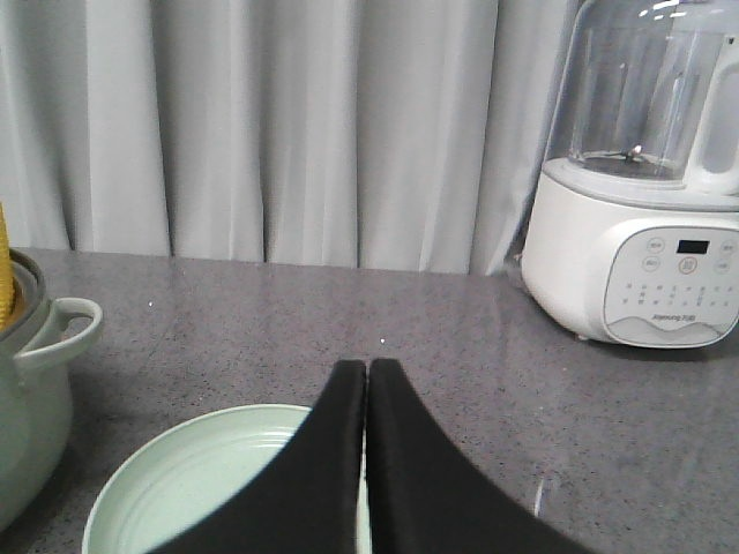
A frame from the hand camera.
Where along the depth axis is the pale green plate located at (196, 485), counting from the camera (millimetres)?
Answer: 398 mm.
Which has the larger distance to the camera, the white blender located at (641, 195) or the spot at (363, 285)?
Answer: The spot at (363, 285).
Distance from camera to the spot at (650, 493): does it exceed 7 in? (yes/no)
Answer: Yes.
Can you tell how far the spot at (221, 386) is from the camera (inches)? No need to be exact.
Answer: 20 in.
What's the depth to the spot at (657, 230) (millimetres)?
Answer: 547 mm.
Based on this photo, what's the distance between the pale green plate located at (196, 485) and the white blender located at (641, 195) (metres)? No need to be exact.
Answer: 0.47 m.
